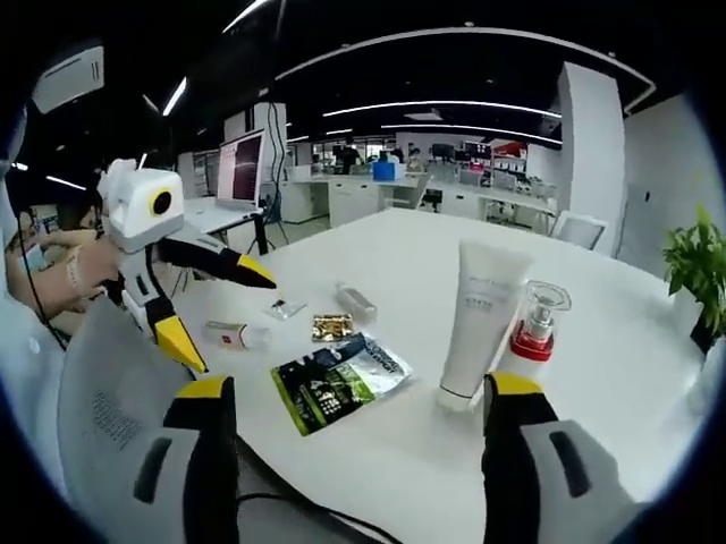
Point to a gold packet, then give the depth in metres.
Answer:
(332, 329), 0.366 metres

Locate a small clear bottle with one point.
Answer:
[355, 303]

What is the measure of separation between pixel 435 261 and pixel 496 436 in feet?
1.837

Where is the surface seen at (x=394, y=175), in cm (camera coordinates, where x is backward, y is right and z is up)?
(-290.5, 44.2, 125.7)

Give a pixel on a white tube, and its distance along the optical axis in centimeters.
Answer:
(477, 323), 17.5 centimeters

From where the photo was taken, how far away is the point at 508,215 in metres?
3.751

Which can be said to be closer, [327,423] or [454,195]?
[327,423]

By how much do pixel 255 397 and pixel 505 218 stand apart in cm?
465.7

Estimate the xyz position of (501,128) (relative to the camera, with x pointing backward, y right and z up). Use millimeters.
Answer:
(-3910, 3147, 3185)

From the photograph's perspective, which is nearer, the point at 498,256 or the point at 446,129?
the point at 498,256

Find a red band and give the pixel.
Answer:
[532,345]

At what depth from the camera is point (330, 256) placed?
64.2 cm

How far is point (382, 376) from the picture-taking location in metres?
0.274

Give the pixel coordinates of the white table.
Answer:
[613,385]

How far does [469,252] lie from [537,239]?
91.1 cm

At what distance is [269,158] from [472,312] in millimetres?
4366

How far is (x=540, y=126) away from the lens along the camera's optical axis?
342.0cm

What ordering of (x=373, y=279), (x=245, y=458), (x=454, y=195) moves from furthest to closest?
(x=454, y=195), (x=373, y=279), (x=245, y=458)

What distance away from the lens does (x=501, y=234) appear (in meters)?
0.848

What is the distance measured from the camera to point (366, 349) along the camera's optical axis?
0.319m

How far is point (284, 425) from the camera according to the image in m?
0.211

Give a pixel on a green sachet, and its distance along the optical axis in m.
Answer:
(340,380), 0.269 m

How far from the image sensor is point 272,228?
357.4 cm
